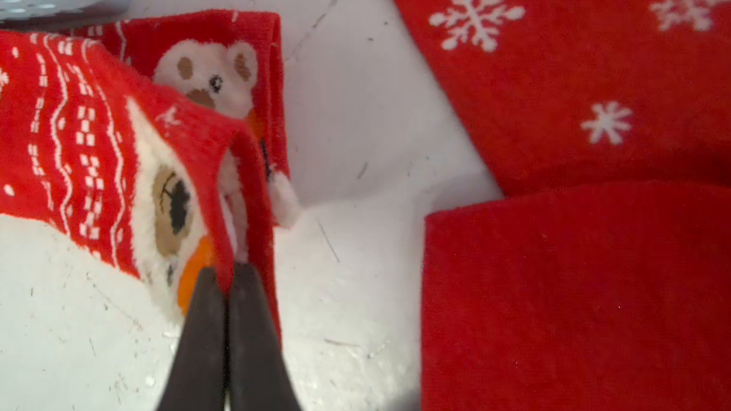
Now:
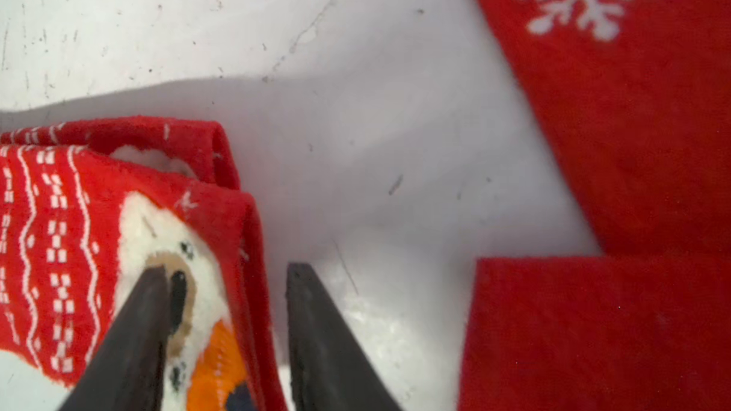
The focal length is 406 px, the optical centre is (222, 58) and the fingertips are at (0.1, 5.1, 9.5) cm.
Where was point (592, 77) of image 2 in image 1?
[484, 76]
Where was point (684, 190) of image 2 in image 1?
[546, 147]
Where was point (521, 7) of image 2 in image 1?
[436, 32]
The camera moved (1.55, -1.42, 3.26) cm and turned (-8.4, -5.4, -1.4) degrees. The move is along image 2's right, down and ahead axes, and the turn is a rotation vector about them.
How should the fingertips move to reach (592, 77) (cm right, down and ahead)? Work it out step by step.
Same point in image 1: (484, 76)
Lens distortion: small
Without the rotation = (484, 76) rotated by (8.4, 5.4, 1.4) degrees = (543, 23)
Shift in y = 23 - 77 = -54 px
Pixels from centre = 23 - 58 = -35 px
Depth = (focal length · move down - pixels from centre · move ahead) / shift = (406 · (-1.42) - (-35) · 3.26) / (-54) = (-576.52 - (-114.1)) / (-54) = -462.42 / (-54) = 8.6 cm
Right of the camera = (x - centre x) · depth / focal length = (592 - 222) · 8.6 / 406 = 7.8 cm
Down from the camera = (y - centre y) · depth / focal length = (77 - 58) · 8.6 / 406 = 0.4 cm
Offset = (right, down, depth) - fingertips = (7.8, 0.4, 8.6) - (0.1, 5.1, 9.5) = (7.7, -4.7, -0.9) cm
Between the fingers? no
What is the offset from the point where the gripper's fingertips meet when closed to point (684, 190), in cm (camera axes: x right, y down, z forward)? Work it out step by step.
Same point in image 1: (546, 147)
Lens distortion: small
Without the rotation = (546, 147) rotated by (8.4, 5.4, 1.4) degrees = (603, 100)
Shift in y = 100 - 190 = -90 px
Pixels from centre = 100 - 58 = 42 px
Depth = (focal length · move down - pixels from centre · move ahead) / shift = (406 · (-1.42) - 42 · 3.26) / (-90) = (-576.52 - 136.92) / (-90) = -713.44 / (-90) = 7.9 cm
Right of the camera ≈ 9.1 cm
Down from the camera ≈ 2.4 cm
Offset = (right, down, depth) - fingertips = (9.1, 2.4, 7.9) - (0.1, 5.1, 9.5) = (9.0, -2.7, -1.6) cm
Between the fingers? no
